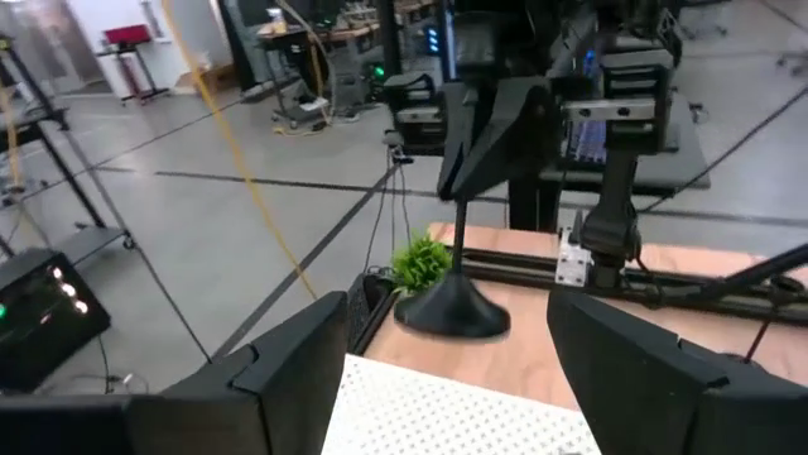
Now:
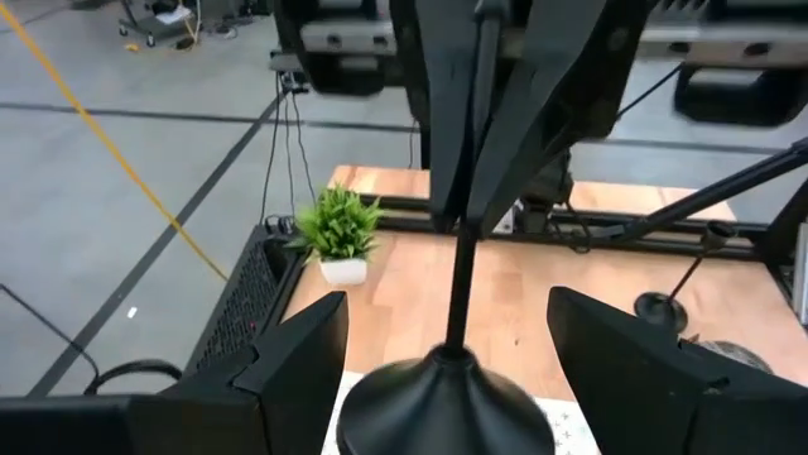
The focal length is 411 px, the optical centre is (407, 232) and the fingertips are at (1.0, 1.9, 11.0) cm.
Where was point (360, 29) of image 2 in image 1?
[428, 110]
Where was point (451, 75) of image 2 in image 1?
[455, 135]
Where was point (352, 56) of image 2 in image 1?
[426, 124]
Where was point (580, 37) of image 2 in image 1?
[515, 111]
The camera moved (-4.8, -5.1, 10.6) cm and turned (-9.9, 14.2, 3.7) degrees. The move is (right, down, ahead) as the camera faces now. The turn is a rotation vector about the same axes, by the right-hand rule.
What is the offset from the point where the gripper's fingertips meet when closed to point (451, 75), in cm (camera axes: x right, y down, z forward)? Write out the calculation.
Same point in image 1: (455, 135)
Lens distortion: small
Corrected for the turn = (455, 135) rotated by (9.9, -14.2, -3.7) degrees = (343, 55)
Disparity in x = 343 − 451 = -108 px
Pixels from centre = 343 − 407 = -64 px
Depth = (focal length × move right − pixels from centre × move ahead) ÷ disparity = (411 × (-4.8) − (-64) × 10.6) ÷ (-108) = (-1972.8 − (-678.4)) ÷ (-108) = -1294.4 ÷ (-108) = 12.0 cm
Right of the camera = (x − centre x) × depth ÷ focal length = (451 − 407) × 12.0 ÷ 411 = 1.3 cm
Down from the camera = (y − centre y) × depth ÷ focal length = (75 − 232) × 12.0 ÷ 411 = -4.6 cm
Offset = (right, down, depth) − fingertips = (1.3, -4.6, 12.0) − (1.0, 1.9, 11.0) = (0.3, -6.5, 1.0) cm
Is that point where the fingertips would close? no
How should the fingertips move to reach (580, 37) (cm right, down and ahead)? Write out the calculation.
Same point in image 1: (515, 111)
Lens distortion: small
Corrected for the turn = (515, 111) rotated by (9.9, -14.2, -3.7) degrees = (404, 30)
Disparity in x = 404 − 580 = -176 px
Pixels from centre = 404 − 407 = -3 px
Depth = (focal length × move right − pixels from centre × move ahead) ÷ disparity = (411 × (-4.8) − (-3) × 10.6) ÷ (-176) = (-1972.8 − (-31.8)) ÷ (-176) = -1941 ÷ (-176) = 11.0 cm
Right of the camera = (x − centre x) × depth ÷ focal length = (580 − 407) × 11.0 ÷ 411 = 4.6 cm
Down from the camera = (y − centre y) × depth ÷ focal length = (37 − 232) × 11.0 ÷ 411 = -5.2 cm
Offset = (right, down, depth) − fingertips = (4.6, -5.2, 11.0) − (1.0, 1.9, 11.0) = (3.6, -7.1, 0.0) cm
Is that point where the fingertips would close? no
